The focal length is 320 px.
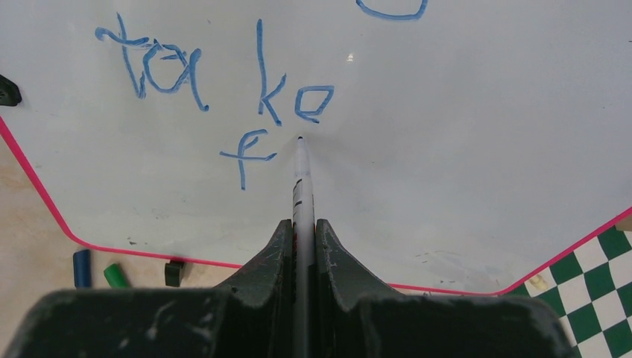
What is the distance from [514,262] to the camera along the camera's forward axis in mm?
286

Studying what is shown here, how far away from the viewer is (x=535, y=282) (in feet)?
1.15

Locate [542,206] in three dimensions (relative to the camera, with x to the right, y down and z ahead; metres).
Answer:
(0.162, 0.018, 0.227)

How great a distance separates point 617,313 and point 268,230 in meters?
0.43

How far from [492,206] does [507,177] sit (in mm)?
29

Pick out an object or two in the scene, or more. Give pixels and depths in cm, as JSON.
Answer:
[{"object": "whiteboard", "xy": [462, 142], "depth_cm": 18.9}, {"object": "white marker", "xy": [302, 187], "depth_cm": 15.4}]

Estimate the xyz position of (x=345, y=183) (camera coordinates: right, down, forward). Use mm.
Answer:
(20, 1, 219)

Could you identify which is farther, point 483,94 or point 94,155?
point 94,155

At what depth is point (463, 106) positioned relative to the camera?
0.17 metres

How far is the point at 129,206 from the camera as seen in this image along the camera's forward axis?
0.25 metres

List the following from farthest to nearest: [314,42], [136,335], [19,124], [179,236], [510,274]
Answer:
1. [510,274]
2. [179,236]
3. [19,124]
4. [314,42]
5. [136,335]

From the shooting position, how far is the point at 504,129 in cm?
18.1

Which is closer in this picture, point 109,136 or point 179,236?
point 109,136

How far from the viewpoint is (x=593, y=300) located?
1.229ft

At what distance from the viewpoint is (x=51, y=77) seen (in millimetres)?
168

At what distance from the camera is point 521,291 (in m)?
0.36

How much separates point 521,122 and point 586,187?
8.3 cm

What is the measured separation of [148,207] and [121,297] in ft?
0.79
